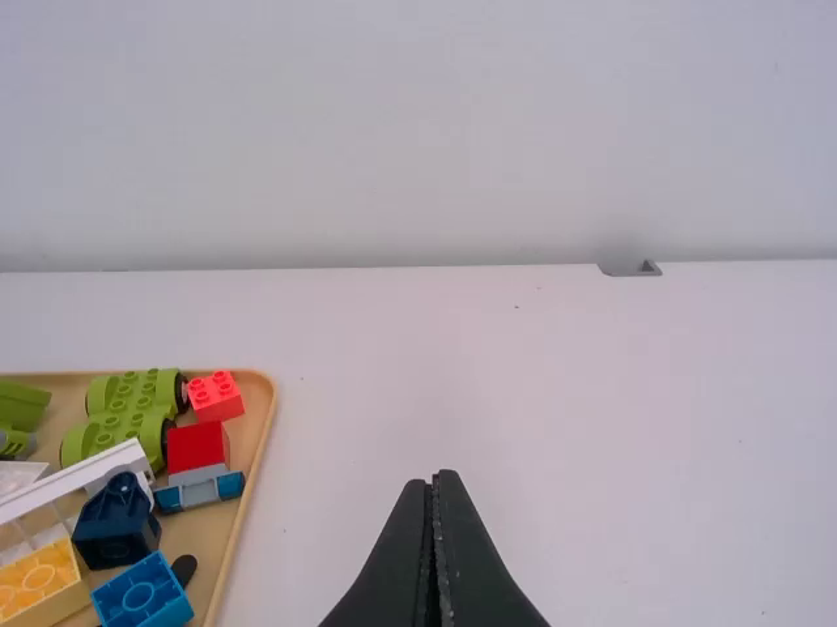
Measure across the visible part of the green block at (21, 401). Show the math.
Real size ≈ 2.8 cm
Opposite edges: (14, 429), (26, 386)
Size in the image = √((26 - 14)² + (429 - 386)²) = 45 px
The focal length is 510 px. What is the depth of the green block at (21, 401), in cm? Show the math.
Depth = focal length · real size / size in the image = 510 · 2.8 / 45 = 31.7 cm
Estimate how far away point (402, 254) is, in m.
0.582
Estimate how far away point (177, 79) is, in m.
0.469
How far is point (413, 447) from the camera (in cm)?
34.8
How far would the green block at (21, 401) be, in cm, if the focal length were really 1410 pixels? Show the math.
Depth = focal length · real size / size in the image = 1410 · 2.8 / 45 = 87.7 cm
